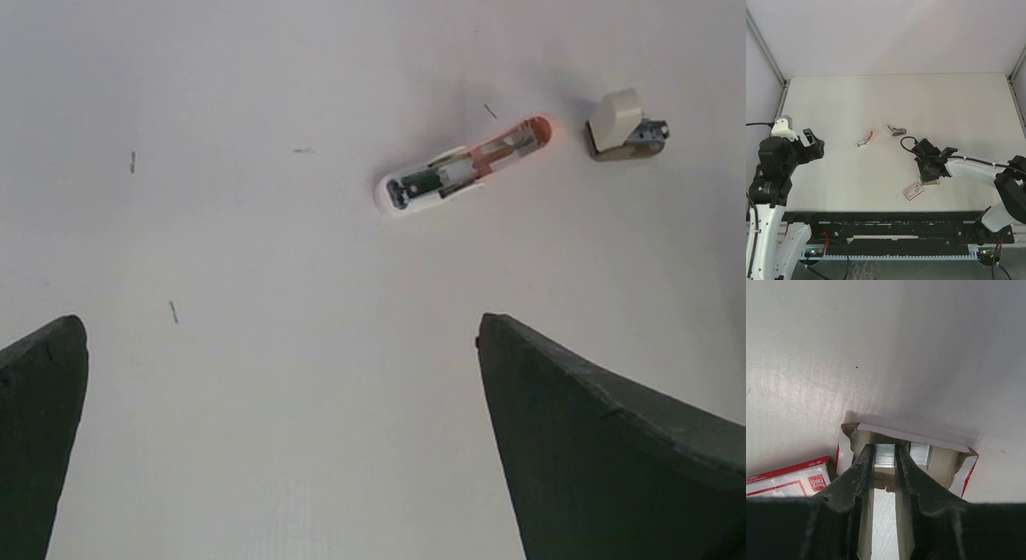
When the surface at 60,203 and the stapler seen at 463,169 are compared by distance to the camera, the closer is the surface at 60,203.
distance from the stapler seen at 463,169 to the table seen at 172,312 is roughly 0.190 meters
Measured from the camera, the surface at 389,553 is 0.375 meters away.
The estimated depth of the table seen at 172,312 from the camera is 0.355 meters.
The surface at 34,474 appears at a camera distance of 0.112 meters.
